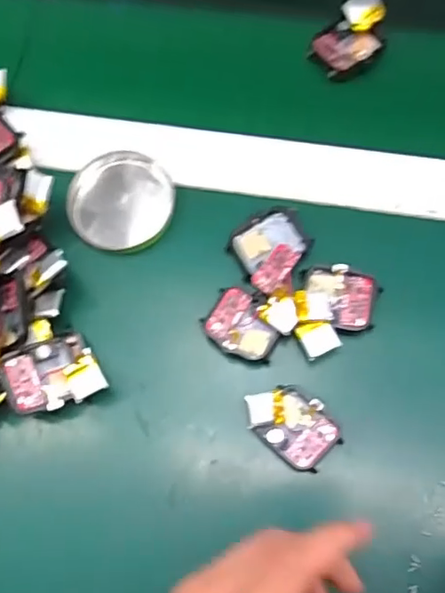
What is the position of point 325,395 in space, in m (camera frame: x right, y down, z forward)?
(0.062, 0.062, 0.320)

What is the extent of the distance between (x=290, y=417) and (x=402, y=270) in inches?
4.75

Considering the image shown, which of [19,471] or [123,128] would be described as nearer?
[19,471]

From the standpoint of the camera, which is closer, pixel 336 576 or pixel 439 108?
pixel 336 576

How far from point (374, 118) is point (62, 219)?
31.1 centimetres

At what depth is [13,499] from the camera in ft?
1.01

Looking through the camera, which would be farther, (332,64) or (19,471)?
(332,64)

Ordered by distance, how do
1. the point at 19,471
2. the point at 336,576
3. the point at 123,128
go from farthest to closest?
1. the point at 123,128
2. the point at 19,471
3. the point at 336,576

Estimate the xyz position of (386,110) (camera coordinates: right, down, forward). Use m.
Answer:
(0.147, -0.158, 0.521)

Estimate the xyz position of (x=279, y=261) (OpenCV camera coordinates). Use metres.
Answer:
(0.034, -0.017, 0.329)

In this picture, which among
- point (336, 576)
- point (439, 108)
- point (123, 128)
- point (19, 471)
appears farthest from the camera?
point (439, 108)

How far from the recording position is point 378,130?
1.737 feet

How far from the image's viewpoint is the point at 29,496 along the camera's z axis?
1.008 ft

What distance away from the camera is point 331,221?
0.37 m

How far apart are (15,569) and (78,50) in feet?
1.27

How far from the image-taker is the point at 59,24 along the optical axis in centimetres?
45.1

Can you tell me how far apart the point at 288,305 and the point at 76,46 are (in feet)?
0.94

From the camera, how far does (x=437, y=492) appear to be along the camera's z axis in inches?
11.48

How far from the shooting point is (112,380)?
0.33 metres

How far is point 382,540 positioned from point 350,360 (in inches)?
4.17

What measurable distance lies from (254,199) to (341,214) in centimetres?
5.7

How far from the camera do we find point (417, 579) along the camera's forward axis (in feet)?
0.90

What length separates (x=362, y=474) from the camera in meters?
0.30
